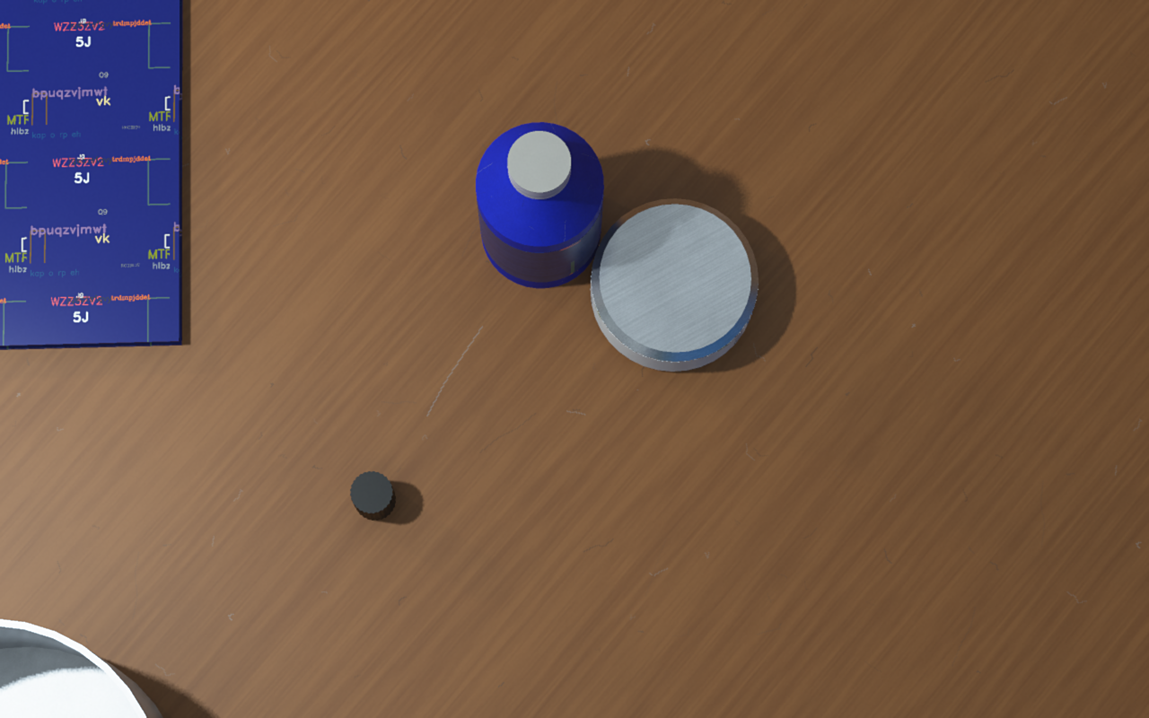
**Question:** Find the depth of point (642, 241). Tell me briefly.
**Answer:** Close to 4.3 feet.

**Question:** Estimate how far from the lens the cap at (372, 495) is. Tell me briefly.
**Answer:** 4.3 feet from the camera.

**Question:** Say how far the cap at (372, 495) is from point (586, 170). Tell me briefly.
**Answer:** Approximately 0.6 feet.

**Question:** Need depth of the bottle at (539, 204) from the camera. Tell me briefly.
**Answer:** Close to 4.1 feet.

**Question:** Depth of point (873, 573) from the viewer? Tell me briefly.
**Answer:** That's 4.4 feet.

**Question:** Please report the distance between the lens and the can at (673, 284). Tell me briefly.
**Answer:** Depth: 4.3 feet.

**Question:** Tell me the distance from the viewpoint to point (115, 48). Tell me briefly.
**Answer:** Estimated at 4.5 feet.

